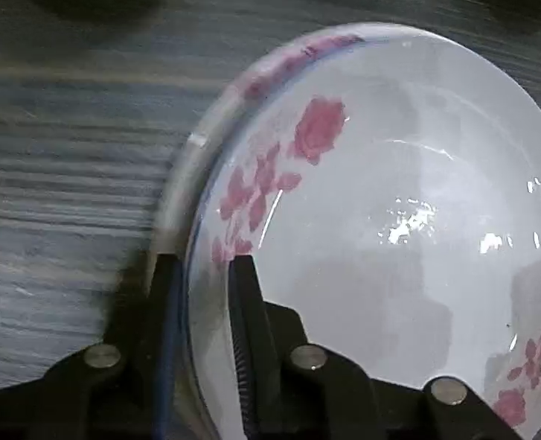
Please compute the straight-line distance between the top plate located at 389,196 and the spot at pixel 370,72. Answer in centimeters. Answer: About 4.5 centimeters, straight-line.
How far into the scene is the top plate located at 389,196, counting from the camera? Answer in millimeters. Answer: That's 161 millimeters.
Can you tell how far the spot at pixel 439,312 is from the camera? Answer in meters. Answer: 0.173 meters.
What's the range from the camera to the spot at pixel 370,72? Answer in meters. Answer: 0.142 meters, roughly.
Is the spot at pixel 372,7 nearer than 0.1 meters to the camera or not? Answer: no
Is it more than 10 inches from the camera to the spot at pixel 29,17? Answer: no
